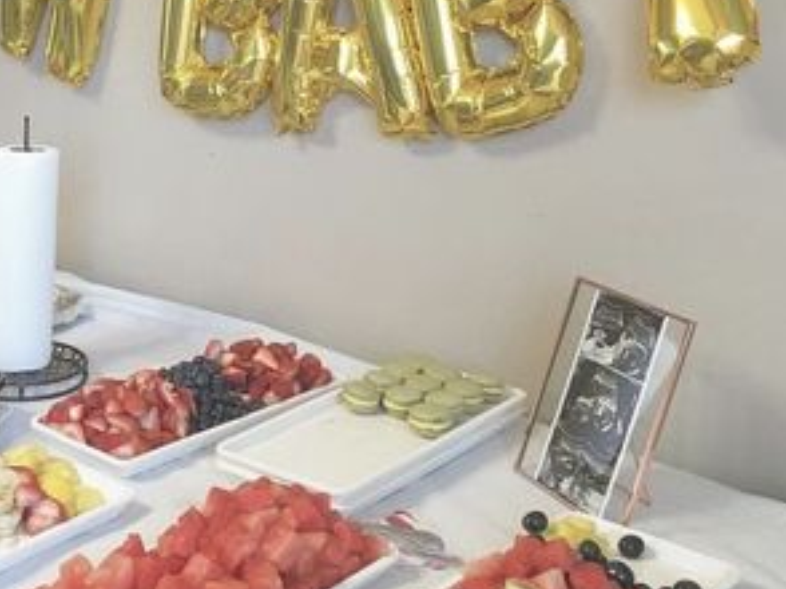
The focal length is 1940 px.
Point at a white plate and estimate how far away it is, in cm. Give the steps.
Pixel: (356, 448)
Endpoints: (217, 459), (522, 413)
Apparent span = √((522 − 217)² + (459 − 413)²) = 308 px
Actual span ≈ 32.7 cm
Distance = focal length × actual span ÷ apparent span = 1940 × 32.7 ÷ 308 = 206.0 cm
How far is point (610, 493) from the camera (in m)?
1.949
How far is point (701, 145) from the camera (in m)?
2.113
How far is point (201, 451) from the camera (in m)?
2.085
